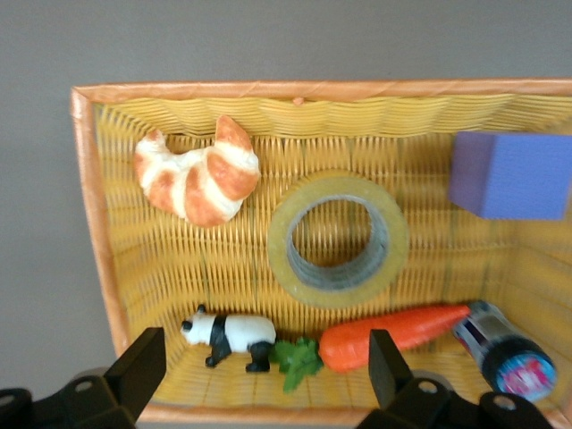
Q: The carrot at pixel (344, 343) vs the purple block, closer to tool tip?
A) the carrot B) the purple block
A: A) the carrot
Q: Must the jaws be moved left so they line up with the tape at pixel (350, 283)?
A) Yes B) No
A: B) No
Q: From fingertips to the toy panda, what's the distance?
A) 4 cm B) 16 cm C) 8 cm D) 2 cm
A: B) 16 cm
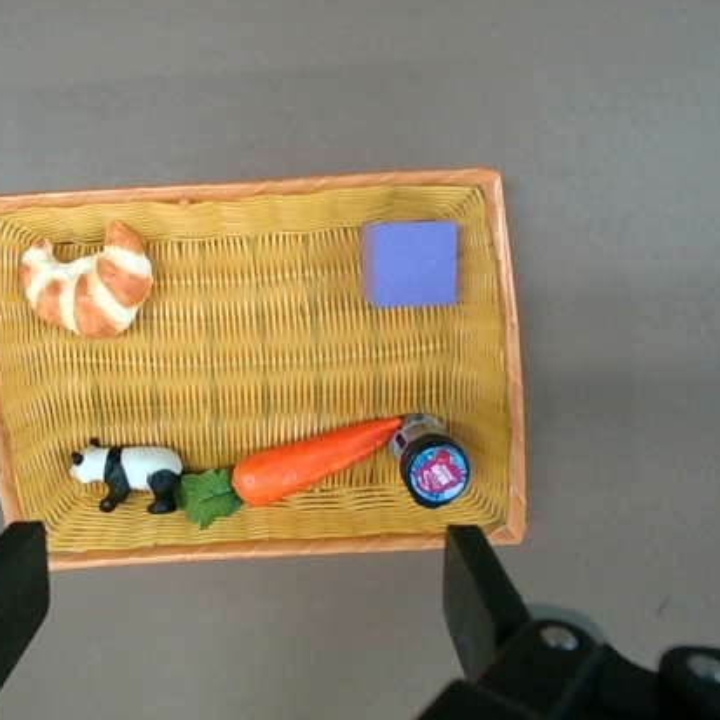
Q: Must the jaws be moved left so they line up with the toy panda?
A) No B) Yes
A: B) Yes
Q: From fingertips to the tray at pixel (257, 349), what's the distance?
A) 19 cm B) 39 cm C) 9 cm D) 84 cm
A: B) 39 cm
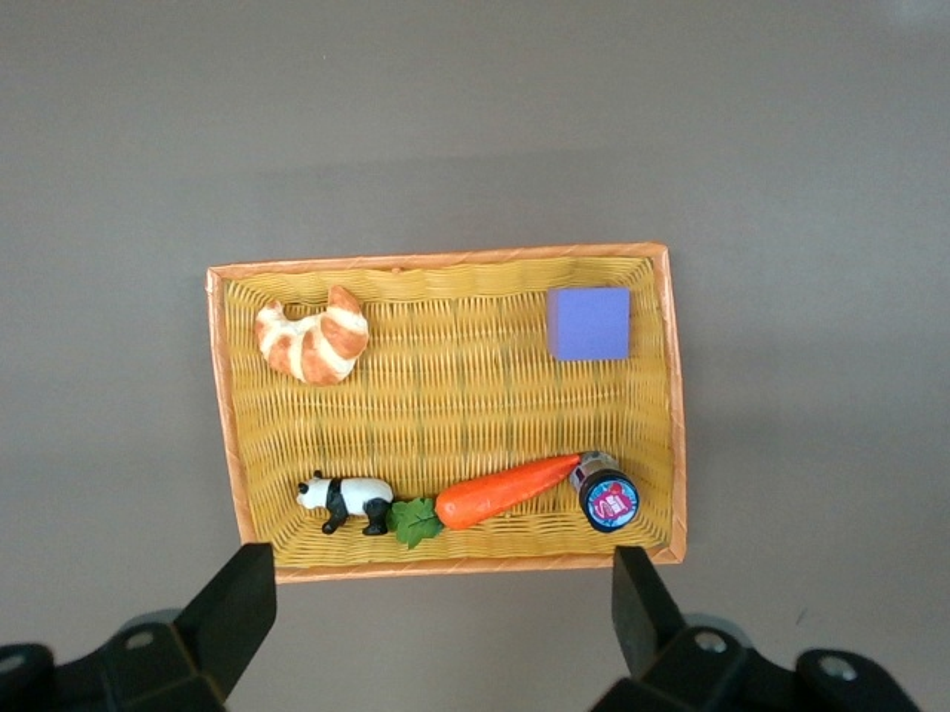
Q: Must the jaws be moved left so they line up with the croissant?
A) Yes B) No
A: A) Yes
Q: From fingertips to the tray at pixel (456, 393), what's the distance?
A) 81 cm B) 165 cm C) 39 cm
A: C) 39 cm
